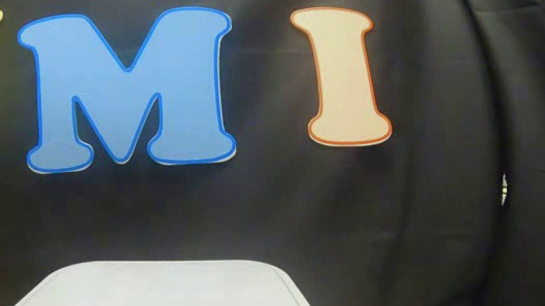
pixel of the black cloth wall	(446, 234)
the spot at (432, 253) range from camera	61.0 centimetres
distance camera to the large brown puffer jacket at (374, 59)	no large brown puffer jacket visible
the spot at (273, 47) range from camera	53.0 centimetres
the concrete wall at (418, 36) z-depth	not in frame
